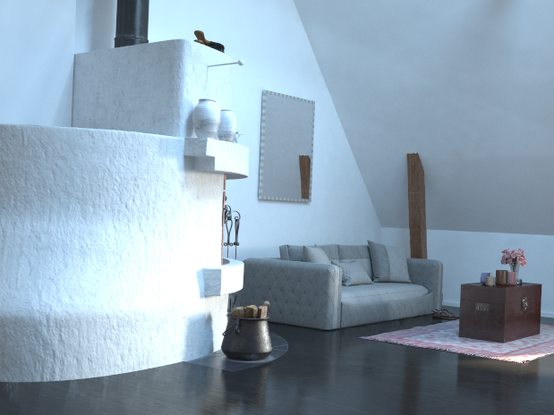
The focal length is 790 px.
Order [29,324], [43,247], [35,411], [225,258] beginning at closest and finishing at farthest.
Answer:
[35,411], [29,324], [43,247], [225,258]

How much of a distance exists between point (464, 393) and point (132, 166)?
2.61 m

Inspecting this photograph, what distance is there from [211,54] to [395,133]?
409cm

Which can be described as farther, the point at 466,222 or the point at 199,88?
the point at 466,222

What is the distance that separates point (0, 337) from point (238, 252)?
393cm

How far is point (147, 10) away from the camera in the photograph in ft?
21.6

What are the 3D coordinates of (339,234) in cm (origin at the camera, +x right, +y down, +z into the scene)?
(78, 34, 994)

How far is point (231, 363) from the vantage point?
5636 mm

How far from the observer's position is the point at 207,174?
5.91 m

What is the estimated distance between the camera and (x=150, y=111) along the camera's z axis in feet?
19.1

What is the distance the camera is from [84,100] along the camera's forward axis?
6.27m

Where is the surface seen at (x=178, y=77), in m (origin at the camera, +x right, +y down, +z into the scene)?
(-0.71, -0.94, 5.69)

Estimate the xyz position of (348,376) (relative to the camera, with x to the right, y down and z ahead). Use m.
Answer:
(0.48, 1.14, 5.35)

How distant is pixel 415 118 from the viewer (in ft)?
30.4

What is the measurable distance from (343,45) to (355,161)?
169cm

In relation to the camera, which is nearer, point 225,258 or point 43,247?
point 43,247

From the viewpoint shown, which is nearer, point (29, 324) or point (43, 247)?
point (29, 324)

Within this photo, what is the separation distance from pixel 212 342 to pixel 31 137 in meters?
2.07

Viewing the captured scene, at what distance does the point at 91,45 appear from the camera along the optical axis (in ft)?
22.1

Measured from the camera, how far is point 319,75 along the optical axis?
9499mm

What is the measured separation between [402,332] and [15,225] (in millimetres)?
3952

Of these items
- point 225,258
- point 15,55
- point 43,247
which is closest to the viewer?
point 43,247

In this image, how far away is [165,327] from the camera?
5.42 m
